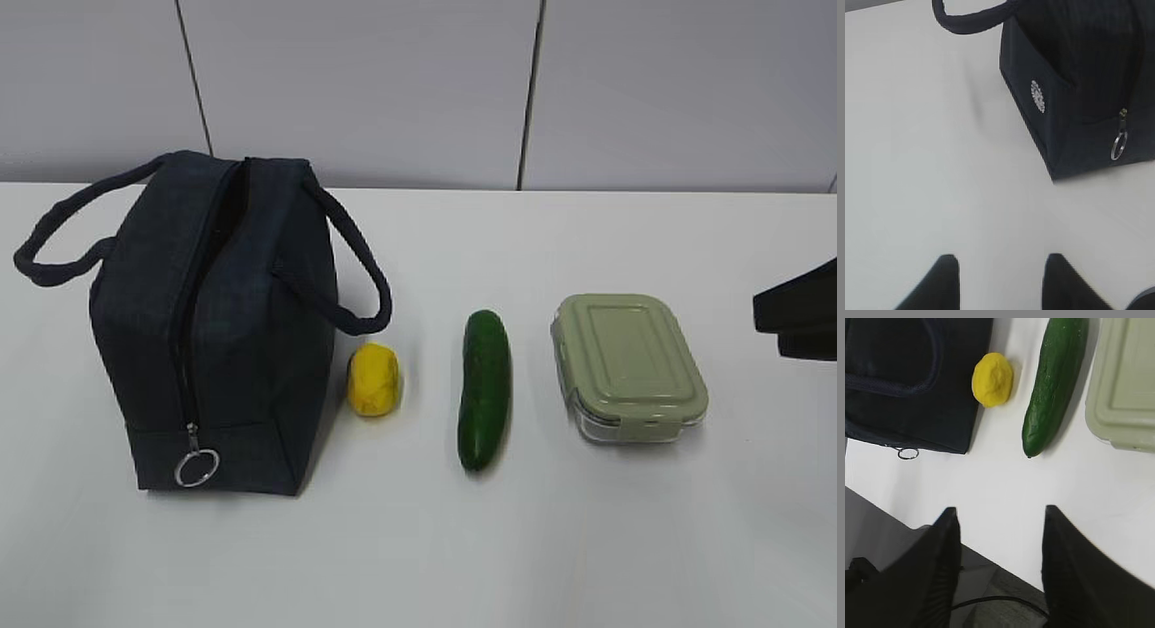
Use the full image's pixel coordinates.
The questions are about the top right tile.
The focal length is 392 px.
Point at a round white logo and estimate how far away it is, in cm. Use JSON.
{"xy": [1038, 96], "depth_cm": 40.4}
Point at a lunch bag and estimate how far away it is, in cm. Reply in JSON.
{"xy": [1089, 89], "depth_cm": 32.7}
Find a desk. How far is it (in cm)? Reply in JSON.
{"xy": [858, 160], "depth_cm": 47.3}
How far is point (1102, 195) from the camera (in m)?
0.41
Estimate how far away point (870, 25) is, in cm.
64.9
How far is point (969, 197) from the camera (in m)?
0.42
